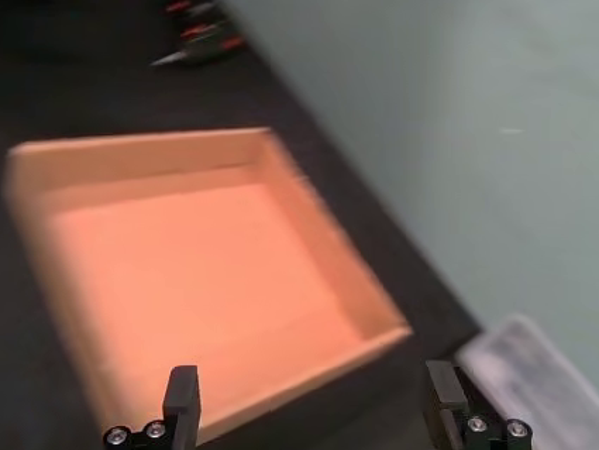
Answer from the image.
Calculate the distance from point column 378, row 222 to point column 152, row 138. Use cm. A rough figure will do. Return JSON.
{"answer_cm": 23}
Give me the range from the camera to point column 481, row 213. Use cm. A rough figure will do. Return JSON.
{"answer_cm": 77}
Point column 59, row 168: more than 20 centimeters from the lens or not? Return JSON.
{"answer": true}
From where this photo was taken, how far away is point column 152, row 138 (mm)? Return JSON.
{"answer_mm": 391}
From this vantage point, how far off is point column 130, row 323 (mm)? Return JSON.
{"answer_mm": 334}
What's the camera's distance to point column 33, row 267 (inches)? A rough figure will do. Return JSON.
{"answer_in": 13}
